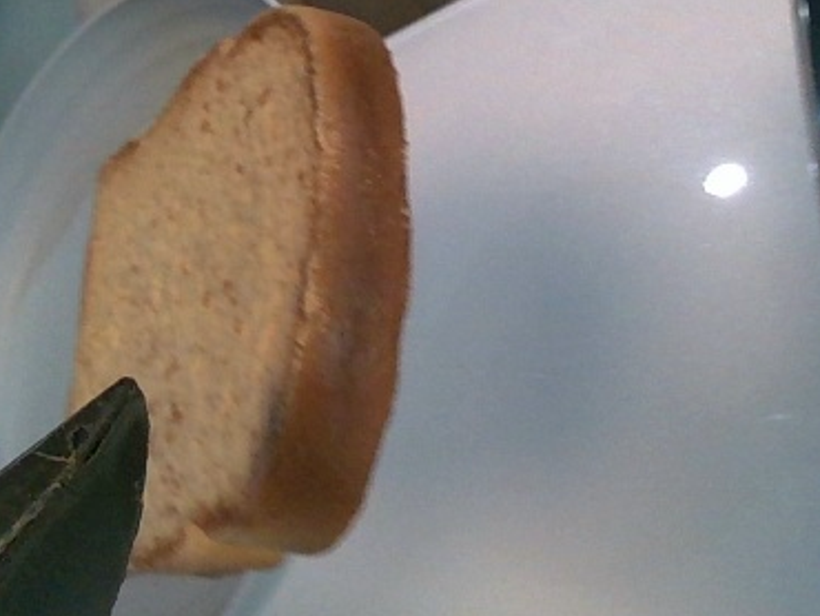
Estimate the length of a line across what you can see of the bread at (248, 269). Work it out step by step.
True size ≈ 10.9 cm
Opposite edges: (209, 572), (282, 8)
Size in pixels = √((282 - 209)² + (572 - 8)²) = 569 px
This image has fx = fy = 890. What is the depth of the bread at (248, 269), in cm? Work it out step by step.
Distance = focal length · true size / size in pixels = 890 · 10.9 / 569 = 17.0 cm
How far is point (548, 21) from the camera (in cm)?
60.4
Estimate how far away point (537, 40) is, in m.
0.602
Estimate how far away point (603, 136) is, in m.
0.530
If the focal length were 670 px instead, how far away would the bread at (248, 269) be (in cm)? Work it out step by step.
Distance = focal length · true size / size in pixels = 670 · 10.9 / 569 = 12.8 cm
